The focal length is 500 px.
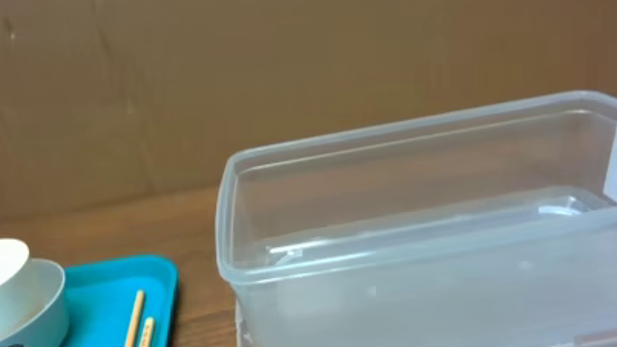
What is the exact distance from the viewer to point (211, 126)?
611 mm

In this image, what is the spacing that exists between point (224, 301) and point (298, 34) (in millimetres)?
318

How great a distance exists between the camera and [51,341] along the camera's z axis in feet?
1.196

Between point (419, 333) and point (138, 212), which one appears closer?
point (419, 333)

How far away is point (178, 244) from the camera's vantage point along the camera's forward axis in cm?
51.4

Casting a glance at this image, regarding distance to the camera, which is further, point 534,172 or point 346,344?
point 534,172

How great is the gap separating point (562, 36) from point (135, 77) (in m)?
0.503

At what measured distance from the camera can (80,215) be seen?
2.017ft

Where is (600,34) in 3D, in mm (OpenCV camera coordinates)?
(341, -162, 611)

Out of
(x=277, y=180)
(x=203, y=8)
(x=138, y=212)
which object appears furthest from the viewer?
(x=138, y=212)

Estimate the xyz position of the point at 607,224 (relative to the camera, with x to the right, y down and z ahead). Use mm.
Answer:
(158, 28, 273)

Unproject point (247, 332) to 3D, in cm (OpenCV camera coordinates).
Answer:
(-4.7, 12.1, 37.3)

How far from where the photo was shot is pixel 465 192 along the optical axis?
47.1 cm

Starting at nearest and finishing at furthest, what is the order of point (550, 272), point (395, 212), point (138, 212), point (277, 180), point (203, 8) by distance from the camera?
point (550, 272)
point (277, 180)
point (395, 212)
point (203, 8)
point (138, 212)

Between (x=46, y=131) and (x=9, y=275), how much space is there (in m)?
0.314

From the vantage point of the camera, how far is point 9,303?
12.81 inches

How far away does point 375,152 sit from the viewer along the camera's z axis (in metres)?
0.439

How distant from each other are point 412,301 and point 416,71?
0.375 meters

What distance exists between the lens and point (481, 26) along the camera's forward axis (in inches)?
23.39

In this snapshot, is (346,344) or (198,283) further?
(198,283)

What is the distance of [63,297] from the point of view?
382 millimetres

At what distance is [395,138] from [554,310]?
0.183 metres

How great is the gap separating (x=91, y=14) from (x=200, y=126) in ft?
0.572
